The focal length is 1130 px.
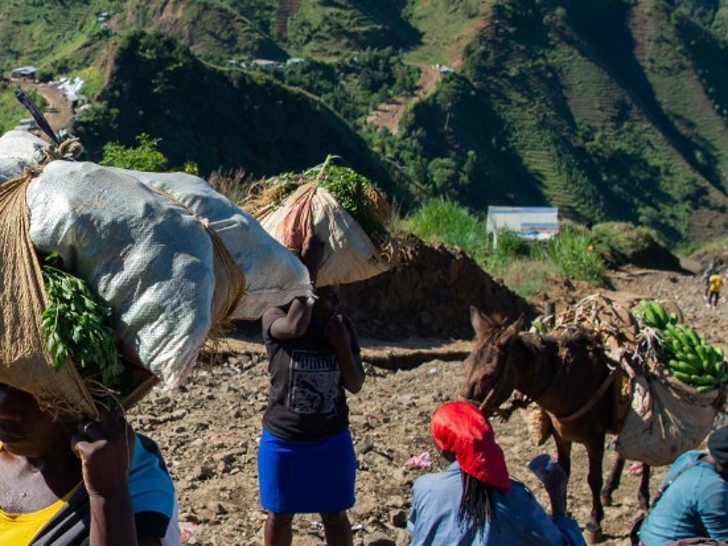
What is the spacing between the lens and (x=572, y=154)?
228 feet

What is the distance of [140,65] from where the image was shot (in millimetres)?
35780

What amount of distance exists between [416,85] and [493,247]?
44.7 metres

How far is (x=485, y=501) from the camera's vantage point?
3.50m

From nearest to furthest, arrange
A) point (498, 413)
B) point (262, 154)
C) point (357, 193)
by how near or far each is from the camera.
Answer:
point (357, 193)
point (498, 413)
point (262, 154)

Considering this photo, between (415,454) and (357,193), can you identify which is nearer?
(357,193)

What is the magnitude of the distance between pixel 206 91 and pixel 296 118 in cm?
453

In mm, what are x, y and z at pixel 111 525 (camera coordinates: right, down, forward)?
(-467, 468, 2060)

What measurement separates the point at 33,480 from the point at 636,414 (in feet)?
15.7

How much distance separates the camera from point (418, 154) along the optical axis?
5641 centimetres

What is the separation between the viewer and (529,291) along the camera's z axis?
65.0 feet

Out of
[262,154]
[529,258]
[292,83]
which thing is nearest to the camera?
[529,258]

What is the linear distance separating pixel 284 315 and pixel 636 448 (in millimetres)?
3029

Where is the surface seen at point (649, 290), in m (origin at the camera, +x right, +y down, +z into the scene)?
(6.21, 0.38, 25.52)

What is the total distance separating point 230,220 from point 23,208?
1.37ft

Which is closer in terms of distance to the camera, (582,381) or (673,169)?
(582,381)

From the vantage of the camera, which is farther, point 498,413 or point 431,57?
point 431,57

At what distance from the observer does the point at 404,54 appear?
73806 millimetres

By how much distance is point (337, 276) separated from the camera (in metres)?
4.41

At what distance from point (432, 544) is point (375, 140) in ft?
171

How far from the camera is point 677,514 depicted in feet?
15.8

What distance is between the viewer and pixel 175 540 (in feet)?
7.83

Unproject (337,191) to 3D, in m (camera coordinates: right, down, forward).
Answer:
(-0.11, -0.34, 4.66)
